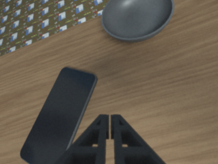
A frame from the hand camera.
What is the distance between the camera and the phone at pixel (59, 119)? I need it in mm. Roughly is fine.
~207 millimetres

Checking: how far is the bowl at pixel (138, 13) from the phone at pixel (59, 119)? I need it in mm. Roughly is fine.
~234 millimetres

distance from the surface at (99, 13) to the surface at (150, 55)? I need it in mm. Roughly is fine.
~1111 millimetres

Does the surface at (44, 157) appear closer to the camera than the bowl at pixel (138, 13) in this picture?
Yes

